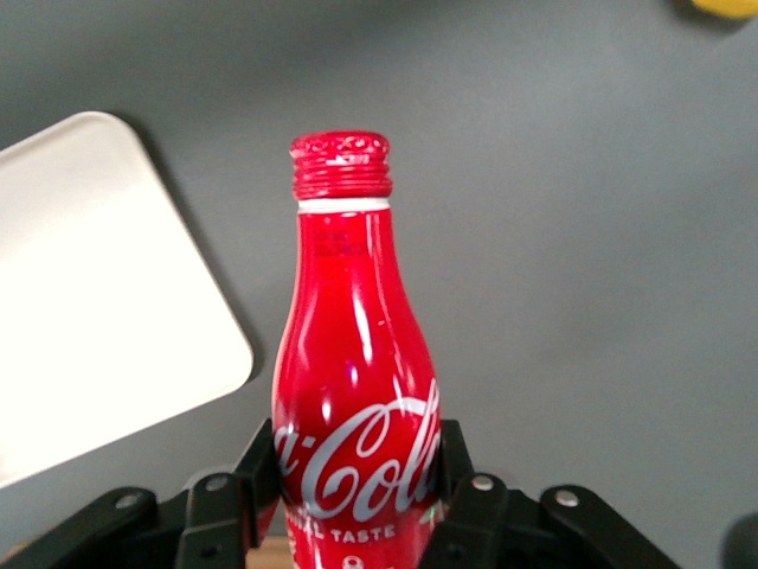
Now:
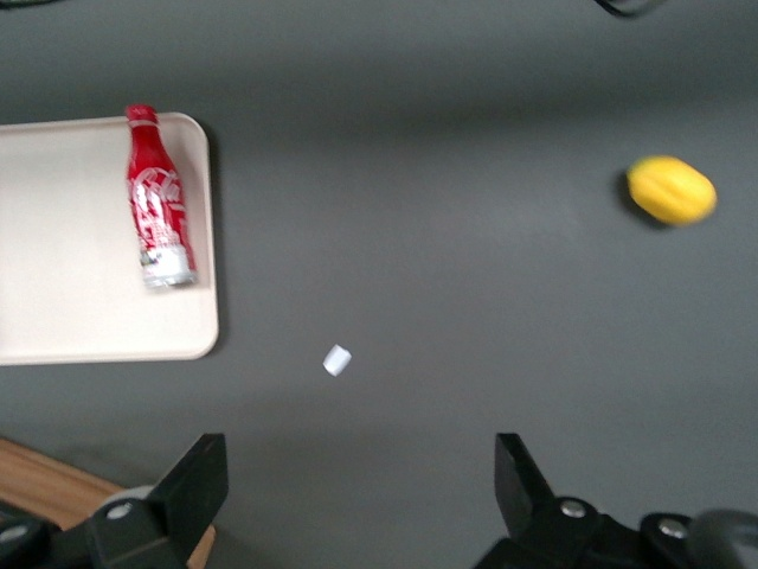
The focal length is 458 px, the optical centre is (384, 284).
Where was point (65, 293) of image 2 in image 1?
[63, 373]
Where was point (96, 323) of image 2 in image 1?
[113, 391]
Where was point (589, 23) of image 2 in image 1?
out of view
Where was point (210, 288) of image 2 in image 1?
[220, 307]
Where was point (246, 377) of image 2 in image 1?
hidden
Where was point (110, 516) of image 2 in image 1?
on the gripper
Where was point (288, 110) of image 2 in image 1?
[216, 55]
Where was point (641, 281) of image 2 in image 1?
[723, 105]
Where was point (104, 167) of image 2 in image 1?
[30, 215]
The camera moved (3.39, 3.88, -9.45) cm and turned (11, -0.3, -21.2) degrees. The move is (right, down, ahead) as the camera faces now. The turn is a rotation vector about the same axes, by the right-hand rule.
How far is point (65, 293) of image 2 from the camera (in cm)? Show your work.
Match in image 1: (63, 373)
Lens distortion: small
Without the rotation = (63, 373) rotated by (-11, 0.3, 21.2) degrees = (30, 337)
Parallax in y = 337 - 293 = 44 px
Pixels from centre = 337 - 284 = 53 px
Depth = (focal length · move down - pixels from centre · move ahead) / parallax = (458 · 3.88 - 53 · (-9.45)) / 44 = (1777.04 - (-500.85)) / 44 = 2277.89 / 44 = 51.8 cm
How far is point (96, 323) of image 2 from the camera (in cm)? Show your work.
Match in image 1: (113, 391)
Lens distortion: small
Without the rotation = (113, 391) rotated by (-11, 0.3, 21.2) degrees = (67, 374)
Parallax in y = 374 - 323 = 51 px
Pixels from centre = 374 - 284 = 90 px
Depth = (focal length · move down - pixels from centre · move ahead) / parallax = (458 · 3.88 - 90 · (-9.45)) / 51 = (1777.04 - (-850.5)) / 51 = 2627.54 / 51 = 51.5 cm
